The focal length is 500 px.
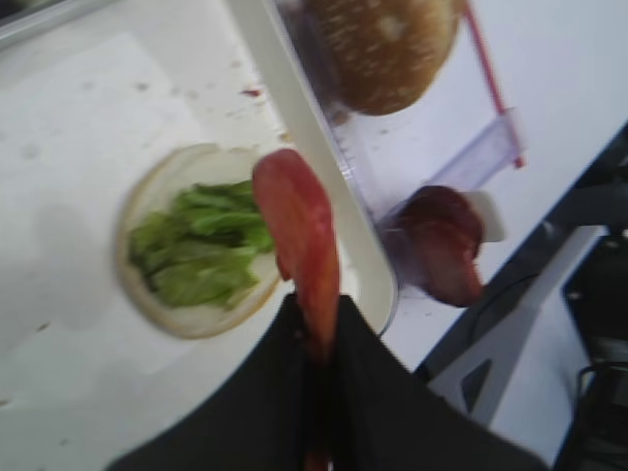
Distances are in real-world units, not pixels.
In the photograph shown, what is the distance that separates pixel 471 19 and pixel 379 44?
18.0 cm

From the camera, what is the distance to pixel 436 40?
23.0 centimetres

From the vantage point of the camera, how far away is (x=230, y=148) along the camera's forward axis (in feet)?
0.86

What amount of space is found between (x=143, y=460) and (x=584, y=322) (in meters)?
0.44

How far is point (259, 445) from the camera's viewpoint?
2.41 inches

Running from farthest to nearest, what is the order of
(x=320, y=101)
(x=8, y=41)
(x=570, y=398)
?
(x=570, y=398)
(x=320, y=101)
(x=8, y=41)

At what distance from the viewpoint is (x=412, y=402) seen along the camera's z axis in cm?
7.3

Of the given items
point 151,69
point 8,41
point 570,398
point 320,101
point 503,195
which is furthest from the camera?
point 570,398

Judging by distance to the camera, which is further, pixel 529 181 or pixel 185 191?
pixel 529 181

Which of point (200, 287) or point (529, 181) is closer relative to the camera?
point (200, 287)

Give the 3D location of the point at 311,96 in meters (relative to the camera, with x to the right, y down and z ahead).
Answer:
(-0.001, -0.074, 0.265)

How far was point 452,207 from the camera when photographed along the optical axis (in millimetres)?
294

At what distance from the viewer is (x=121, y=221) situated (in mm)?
229

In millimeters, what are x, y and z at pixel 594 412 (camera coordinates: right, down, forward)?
(240, 151, 441)

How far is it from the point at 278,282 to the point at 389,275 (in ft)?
0.23

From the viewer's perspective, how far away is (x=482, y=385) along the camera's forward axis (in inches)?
17.20

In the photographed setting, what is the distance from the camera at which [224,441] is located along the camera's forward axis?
0.06 m

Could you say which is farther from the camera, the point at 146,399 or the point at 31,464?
the point at 146,399

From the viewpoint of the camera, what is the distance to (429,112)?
353 mm

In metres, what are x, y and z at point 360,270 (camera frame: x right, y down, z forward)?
(0.029, 0.022, 0.313)

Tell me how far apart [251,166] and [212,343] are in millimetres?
92

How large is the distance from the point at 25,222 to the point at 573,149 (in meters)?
0.45

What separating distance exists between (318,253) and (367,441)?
0.140 feet
